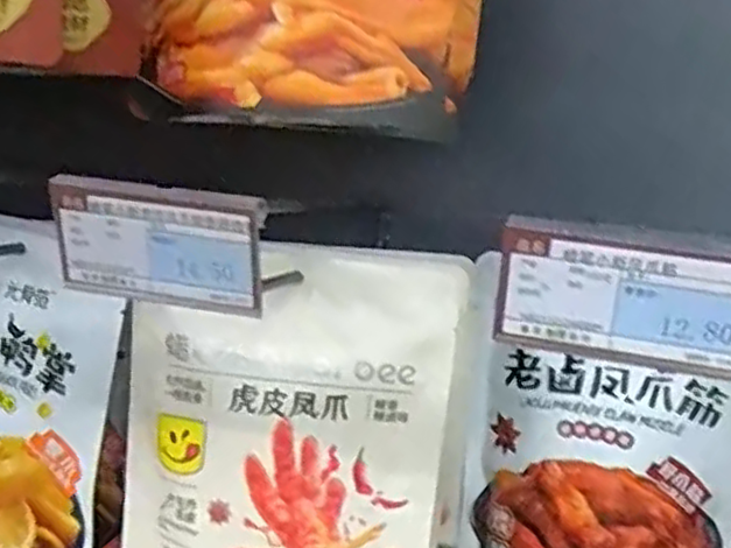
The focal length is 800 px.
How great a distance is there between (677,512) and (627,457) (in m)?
0.041

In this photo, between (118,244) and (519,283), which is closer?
(519,283)

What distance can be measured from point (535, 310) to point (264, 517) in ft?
0.711

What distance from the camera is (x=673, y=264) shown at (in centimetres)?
23.7

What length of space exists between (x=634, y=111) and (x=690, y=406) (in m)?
0.349

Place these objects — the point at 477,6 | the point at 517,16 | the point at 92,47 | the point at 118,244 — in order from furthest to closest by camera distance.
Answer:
the point at 517,16, the point at 477,6, the point at 92,47, the point at 118,244

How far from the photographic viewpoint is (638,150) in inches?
27.88

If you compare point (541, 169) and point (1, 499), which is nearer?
point (1, 499)

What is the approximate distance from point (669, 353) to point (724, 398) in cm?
20.9

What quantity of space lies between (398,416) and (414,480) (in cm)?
3.6

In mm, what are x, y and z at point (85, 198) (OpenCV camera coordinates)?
(-98, -26, 285)

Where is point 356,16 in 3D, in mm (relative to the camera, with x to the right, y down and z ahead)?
(-4, -111, 344)

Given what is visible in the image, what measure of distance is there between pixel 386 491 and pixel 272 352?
9.4 centimetres

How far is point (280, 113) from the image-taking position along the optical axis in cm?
35.0

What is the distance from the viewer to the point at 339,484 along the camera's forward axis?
0.411 meters

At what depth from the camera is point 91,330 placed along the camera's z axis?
0.419 metres

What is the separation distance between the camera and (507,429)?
18.77 inches

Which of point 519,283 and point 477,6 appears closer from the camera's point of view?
point 519,283

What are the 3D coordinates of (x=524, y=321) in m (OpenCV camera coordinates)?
(0.052, 0.015, 0.256)

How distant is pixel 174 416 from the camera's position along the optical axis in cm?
41.8

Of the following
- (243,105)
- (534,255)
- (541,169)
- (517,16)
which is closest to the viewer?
(534,255)

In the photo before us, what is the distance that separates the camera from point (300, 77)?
34.3 cm

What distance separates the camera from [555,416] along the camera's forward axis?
1.485 ft
